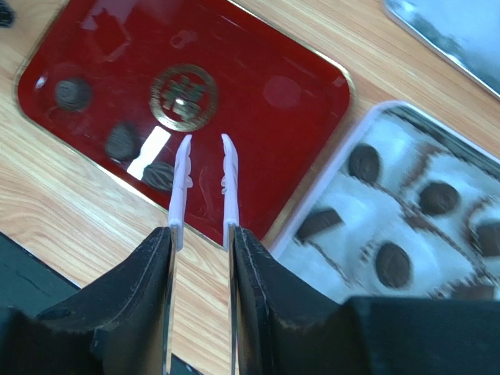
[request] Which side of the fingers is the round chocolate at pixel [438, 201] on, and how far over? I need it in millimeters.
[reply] About 179mm right, I think.
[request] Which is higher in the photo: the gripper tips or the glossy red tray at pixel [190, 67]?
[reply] The glossy red tray at pixel [190, 67] is higher in the photo.
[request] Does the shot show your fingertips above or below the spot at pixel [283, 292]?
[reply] In the shot, the fingertips are above the spot at pixel [283, 292].
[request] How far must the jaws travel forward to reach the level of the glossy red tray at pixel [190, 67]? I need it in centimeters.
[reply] I'd say 20.6cm.
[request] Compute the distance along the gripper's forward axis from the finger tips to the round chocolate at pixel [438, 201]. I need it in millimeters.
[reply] I'd say 103mm.
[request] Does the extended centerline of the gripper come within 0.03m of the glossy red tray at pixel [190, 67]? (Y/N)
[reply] N
